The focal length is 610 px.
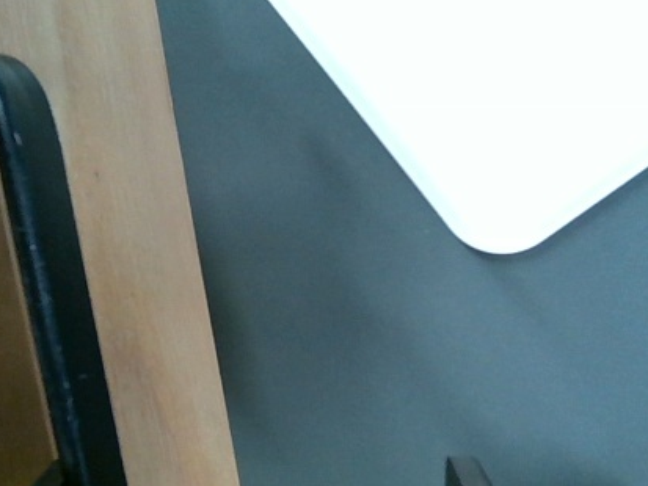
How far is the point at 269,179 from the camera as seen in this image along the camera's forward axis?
0.40 m

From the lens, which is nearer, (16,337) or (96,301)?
(16,337)

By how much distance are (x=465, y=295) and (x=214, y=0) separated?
9.75 inches

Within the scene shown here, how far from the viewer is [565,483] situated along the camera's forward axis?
0.36 m

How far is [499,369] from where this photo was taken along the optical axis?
1.191ft

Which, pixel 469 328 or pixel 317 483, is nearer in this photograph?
pixel 469 328

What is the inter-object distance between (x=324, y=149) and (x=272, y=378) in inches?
6.44

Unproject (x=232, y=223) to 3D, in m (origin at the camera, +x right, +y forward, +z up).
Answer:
(-0.063, 0.416, 0.013)

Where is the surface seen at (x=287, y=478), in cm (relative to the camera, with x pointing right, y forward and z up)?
(-2.6, 43.1, -17.1)

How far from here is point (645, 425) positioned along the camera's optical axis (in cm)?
33.8

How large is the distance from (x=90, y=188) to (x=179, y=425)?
0.09 meters

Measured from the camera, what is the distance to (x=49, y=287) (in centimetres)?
12.1

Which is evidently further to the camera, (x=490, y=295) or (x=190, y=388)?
(x=490, y=295)

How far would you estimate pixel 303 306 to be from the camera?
0.41 meters

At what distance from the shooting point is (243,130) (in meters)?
0.40

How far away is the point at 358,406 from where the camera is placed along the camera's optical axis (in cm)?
40.1

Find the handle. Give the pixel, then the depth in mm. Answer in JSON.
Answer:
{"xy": [43, 278], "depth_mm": 120}
